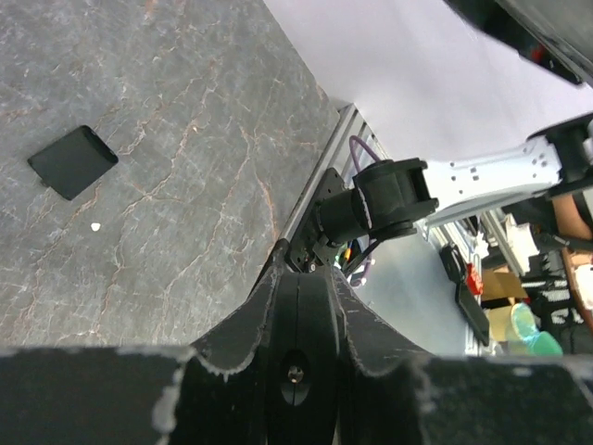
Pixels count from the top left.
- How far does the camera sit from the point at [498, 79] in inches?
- 25.3 inches
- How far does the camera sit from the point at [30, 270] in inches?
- 10.6 inches
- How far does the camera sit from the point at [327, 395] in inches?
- 3.1 inches
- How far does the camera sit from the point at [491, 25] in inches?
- 9.1 inches
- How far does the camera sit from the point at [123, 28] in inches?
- 15.4 inches
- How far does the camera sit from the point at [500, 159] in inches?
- 18.6 inches
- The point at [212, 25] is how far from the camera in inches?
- 19.6 inches
